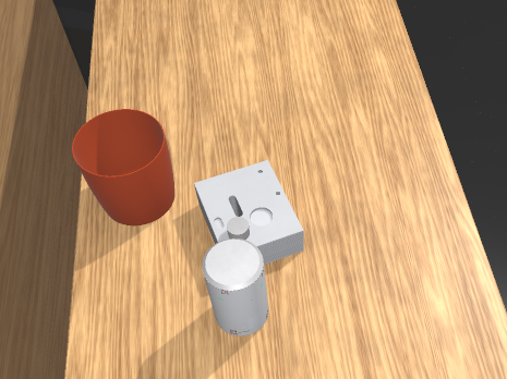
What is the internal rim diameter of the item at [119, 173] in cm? 11.1 cm
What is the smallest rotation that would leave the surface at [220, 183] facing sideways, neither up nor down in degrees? 90 deg
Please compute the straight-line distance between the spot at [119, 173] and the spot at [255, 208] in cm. 22.6 cm
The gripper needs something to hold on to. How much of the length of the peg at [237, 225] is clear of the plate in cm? 1.7 cm
